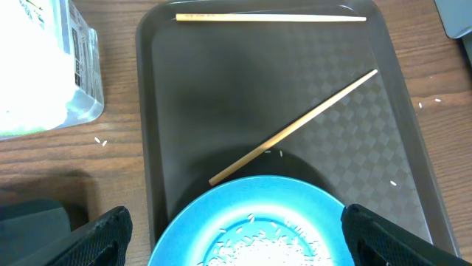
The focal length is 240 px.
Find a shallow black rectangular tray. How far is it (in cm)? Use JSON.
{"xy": [234, 77], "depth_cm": 27.9}
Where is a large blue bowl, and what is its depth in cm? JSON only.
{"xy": [271, 210], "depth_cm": 24.0}
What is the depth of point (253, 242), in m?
0.236
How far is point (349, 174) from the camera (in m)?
0.264
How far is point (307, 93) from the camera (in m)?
0.281
